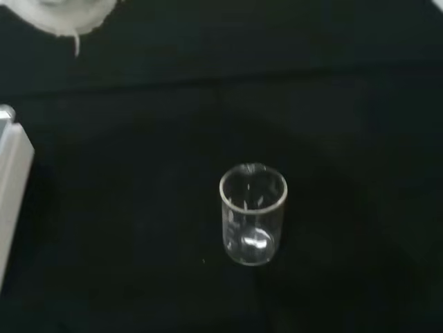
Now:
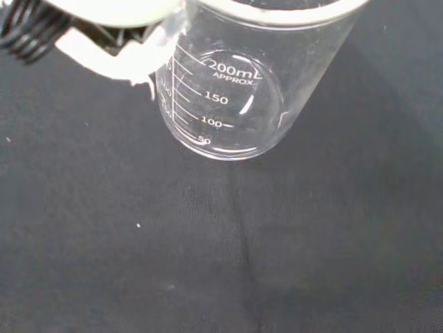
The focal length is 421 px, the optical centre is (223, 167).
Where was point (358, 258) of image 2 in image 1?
[316, 268]
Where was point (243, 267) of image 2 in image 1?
[256, 277]
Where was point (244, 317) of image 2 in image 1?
[257, 300]
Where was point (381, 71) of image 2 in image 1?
[334, 159]
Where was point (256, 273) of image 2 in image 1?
[263, 279]
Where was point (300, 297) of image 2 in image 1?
[285, 289]
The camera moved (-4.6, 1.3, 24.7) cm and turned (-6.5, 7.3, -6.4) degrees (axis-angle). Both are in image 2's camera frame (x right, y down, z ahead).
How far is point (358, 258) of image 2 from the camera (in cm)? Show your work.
Same point in image 1: (316, 268)
Lens distortion: small
With the camera's turn undone = (316, 268) rotated by (6.5, -7.3, 6.4) degrees = (251, 224)
Disparity in x = 251 − 358 = -107 px
Pixels from centre = 251 − 223 = 28 px
Depth = (focal length × move right − pixels from centre × move ahead) ÷ disparity = (421 × (-4.6) − 28 × 24.7) ÷ (-107) = (-1936.6 − 691.6) ÷ (-107) = -2628.2 ÷ (-107) = 24.6 cm
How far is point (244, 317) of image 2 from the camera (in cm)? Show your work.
Same point in image 1: (257, 300)
Lens distortion: small
With the camera's turn undone = (257, 300) rotated by (6.5, -7.3, 6.4) degrees = (191, 249)
Disparity in y = 249 − 317 = -68 px
Pixels from centre = 249 − 167 = 82 px
Depth = (focal length × move down − pixels from centre × move ahead) ÷ disparity = (421 × 1.3 − 82 × 24.7) ÷ (-68) = (547.3 − 2025.4) ÷ (-68) = -1478.1 ÷ (-68) = 21.7 cm
